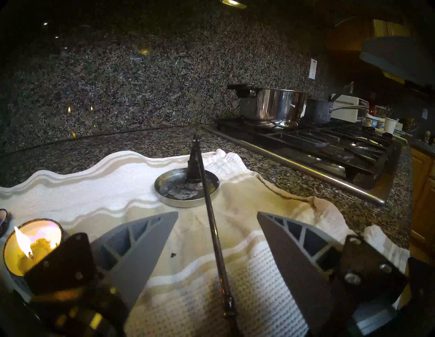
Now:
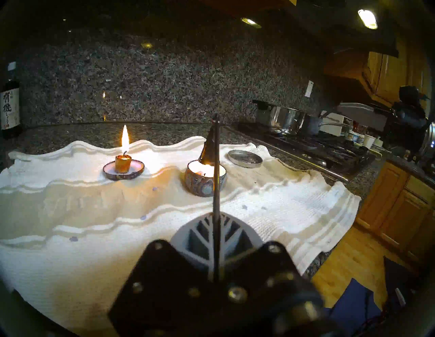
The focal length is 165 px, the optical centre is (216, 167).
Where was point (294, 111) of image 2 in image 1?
[290, 94]
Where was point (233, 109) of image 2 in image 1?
[214, 103]
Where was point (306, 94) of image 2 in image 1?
[311, 76]
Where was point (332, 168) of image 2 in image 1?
[356, 179]
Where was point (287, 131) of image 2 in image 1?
[283, 123]
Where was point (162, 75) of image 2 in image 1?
[104, 74]
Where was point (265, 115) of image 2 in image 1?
[250, 105]
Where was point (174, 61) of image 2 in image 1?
[117, 53]
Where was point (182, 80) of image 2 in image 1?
[132, 75]
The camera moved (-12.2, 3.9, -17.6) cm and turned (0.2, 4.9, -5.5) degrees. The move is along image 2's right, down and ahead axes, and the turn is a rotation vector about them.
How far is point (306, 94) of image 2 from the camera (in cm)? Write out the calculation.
Same point in image 1: (311, 76)
Lens distortion: too large to triangulate
Depth: about 110.1 cm
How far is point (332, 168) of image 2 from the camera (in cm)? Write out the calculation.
Same point in image 1: (356, 179)
Lens distortion: too large to triangulate
Depth: about 44.5 cm
